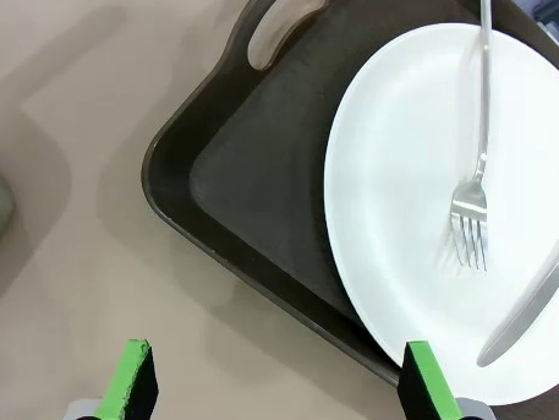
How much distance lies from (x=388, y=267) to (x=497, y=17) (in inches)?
8.76

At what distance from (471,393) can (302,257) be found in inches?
5.25

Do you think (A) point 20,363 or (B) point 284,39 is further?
(B) point 284,39

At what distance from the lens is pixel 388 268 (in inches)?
9.63

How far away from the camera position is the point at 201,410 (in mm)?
228

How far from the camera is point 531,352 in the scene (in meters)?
0.252

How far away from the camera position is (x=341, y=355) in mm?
247

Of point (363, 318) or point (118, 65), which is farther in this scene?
point (118, 65)

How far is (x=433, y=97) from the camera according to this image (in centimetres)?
27.0

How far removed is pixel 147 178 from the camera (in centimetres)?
21.5

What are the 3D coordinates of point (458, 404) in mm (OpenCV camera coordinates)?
(50, 54, 109)

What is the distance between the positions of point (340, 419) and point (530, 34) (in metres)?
0.314

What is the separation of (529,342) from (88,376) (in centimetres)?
27.5

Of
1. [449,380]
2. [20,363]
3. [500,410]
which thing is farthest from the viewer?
[500,410]

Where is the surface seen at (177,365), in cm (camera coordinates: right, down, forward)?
(-5.6, 8.5, 23.0)

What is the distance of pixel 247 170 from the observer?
0.825ft

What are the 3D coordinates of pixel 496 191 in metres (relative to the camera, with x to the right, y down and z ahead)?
(0.145, -0.013, 0.274)

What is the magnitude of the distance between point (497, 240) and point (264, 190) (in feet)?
0.514

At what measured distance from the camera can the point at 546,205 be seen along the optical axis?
279 mm

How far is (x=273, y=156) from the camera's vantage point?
255 mm

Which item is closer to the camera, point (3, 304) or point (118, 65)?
point (3, 304)

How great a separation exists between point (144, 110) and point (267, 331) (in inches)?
5.72

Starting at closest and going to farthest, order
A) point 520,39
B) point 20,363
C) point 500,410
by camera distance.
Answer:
1. point 20,363
2. point 500,410
3. point 520,39
